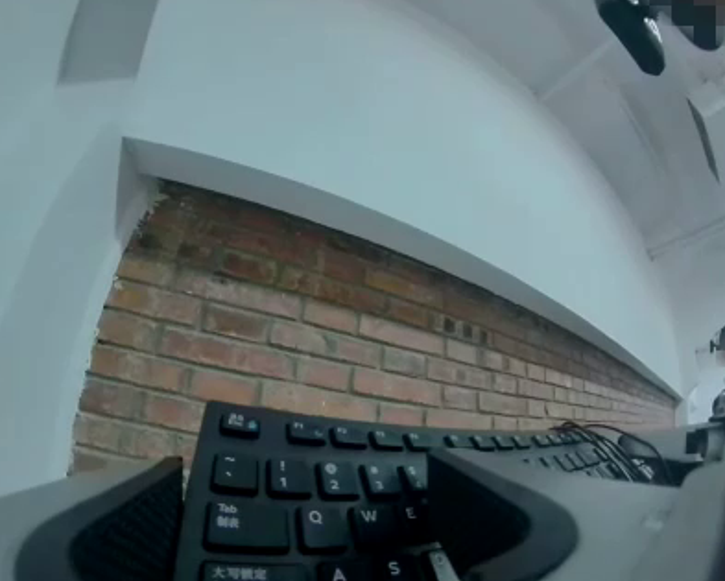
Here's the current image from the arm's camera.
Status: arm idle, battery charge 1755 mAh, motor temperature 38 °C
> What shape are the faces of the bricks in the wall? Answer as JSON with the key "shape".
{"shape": "rectangular"}
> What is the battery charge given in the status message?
The battery charge is 1755 mAh.
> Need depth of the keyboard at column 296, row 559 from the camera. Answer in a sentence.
Relative to the camera, the keyboard at column 296, row 559 sits at a depth of 6.5 cm.
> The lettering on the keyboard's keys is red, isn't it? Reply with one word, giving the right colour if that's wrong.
White
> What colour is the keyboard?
The keyboard is black.
